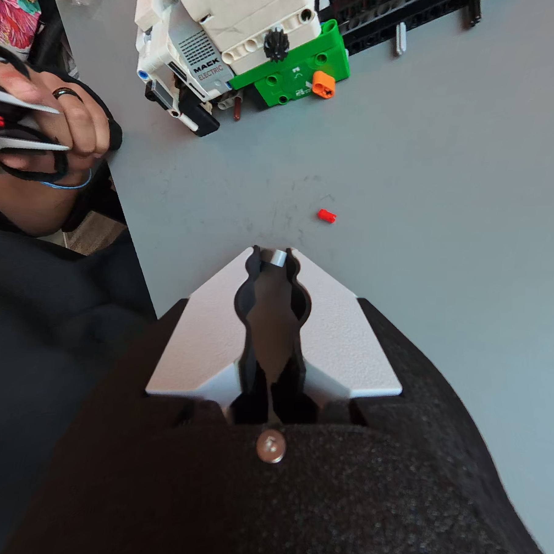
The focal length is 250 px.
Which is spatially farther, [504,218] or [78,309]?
[78,309]

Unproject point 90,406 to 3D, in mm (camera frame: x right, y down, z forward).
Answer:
(-45, 31, 60)

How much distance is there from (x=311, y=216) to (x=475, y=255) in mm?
84

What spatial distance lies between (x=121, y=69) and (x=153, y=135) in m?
0.142

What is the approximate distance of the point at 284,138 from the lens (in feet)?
0.558

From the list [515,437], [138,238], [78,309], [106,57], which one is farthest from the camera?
[106,57]

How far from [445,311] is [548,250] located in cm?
4.4

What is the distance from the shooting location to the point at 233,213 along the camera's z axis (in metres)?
0.183

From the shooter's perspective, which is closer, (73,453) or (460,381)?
(73,453)

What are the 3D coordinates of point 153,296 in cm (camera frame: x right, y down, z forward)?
(-10.7, 1.6, 21.3)

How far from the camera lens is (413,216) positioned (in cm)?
12.5

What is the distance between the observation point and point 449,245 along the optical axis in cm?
11.6

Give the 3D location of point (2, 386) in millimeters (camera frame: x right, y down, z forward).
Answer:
(-206, 82, 184)

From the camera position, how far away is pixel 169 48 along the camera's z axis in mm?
141

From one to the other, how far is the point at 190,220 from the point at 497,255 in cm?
19.7

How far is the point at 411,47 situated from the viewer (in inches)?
5.40

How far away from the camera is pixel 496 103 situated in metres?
0.115

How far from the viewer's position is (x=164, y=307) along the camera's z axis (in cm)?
20.4

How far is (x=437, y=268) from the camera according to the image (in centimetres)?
11.7

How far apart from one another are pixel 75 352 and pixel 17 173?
15.8 cm

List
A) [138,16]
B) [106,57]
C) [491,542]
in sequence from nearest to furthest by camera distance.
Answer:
[491,542], [138,16], [106,57]

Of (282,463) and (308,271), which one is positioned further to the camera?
(308,271)
